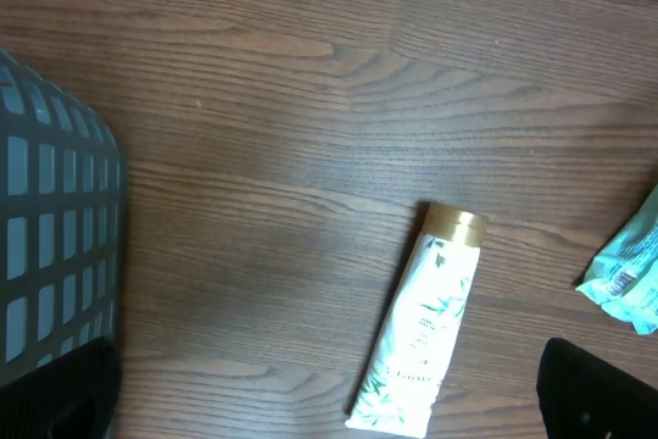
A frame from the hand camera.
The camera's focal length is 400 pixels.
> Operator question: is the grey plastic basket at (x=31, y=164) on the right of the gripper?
no
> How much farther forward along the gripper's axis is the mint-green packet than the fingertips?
8.7 inches
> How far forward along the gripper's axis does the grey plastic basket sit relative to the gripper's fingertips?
4.0 inches
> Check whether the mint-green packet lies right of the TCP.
yes
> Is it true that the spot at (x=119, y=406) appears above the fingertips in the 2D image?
no
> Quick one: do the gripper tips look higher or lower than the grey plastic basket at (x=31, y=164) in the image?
lower
